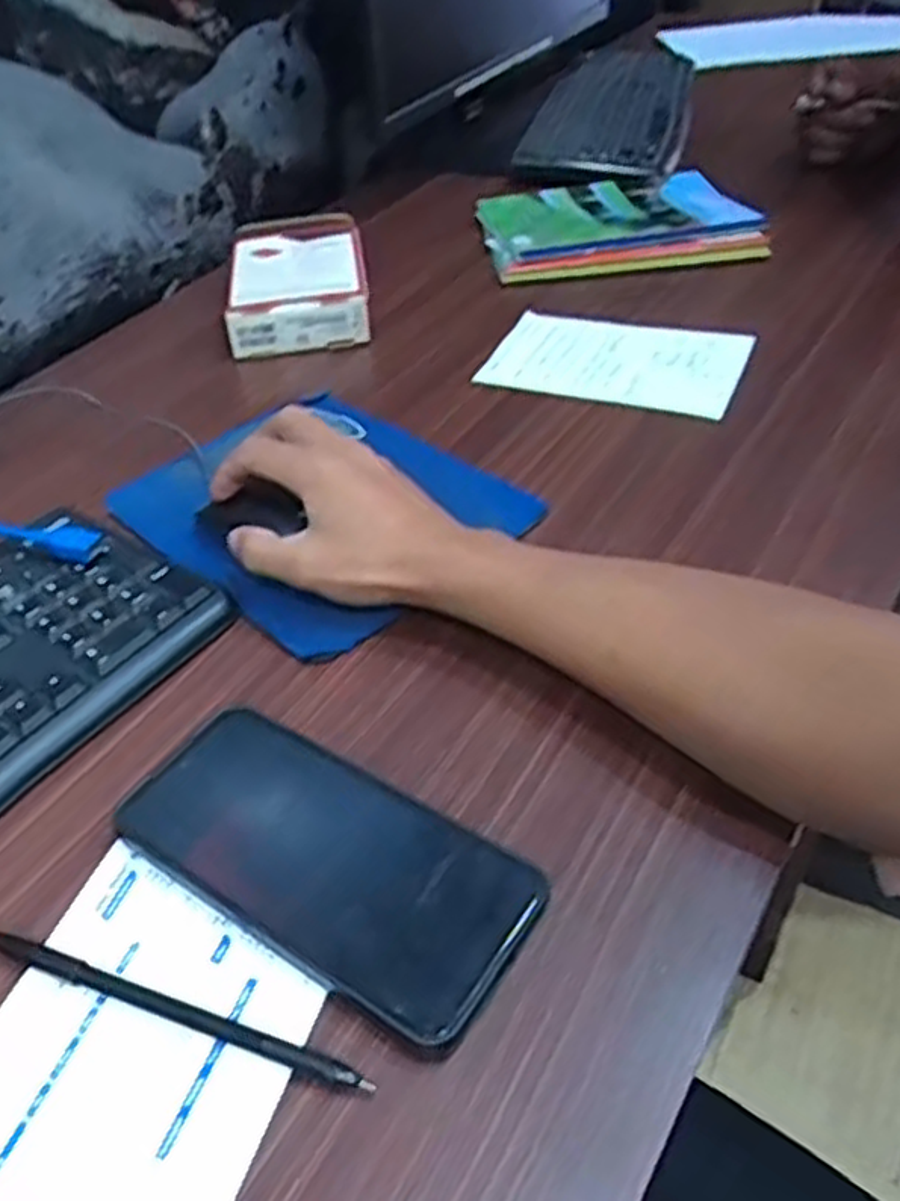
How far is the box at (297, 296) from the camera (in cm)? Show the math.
Edge pixels: (297, 217), (297, 353)
True size parallel to the image plane ≈ 10.8 cm
Apparent size = 353 - 217 = 136 px
Focal length ≈ 950 px
Depth = focal length * true size / apparent size = 950 * 10.8 / 136 = 75.4 cm
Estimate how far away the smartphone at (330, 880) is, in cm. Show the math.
Edge pixels: (170, 759), (503, 973)
True size parallel to the image plane ≈ 15.4 cm
Apparent size = sqrt((503 - 170)^2 + (973 - 759)^2) = 396 px
Depth = focal length * true size / apparent size = 950 * 15.4 / 396 = 36.9 cm
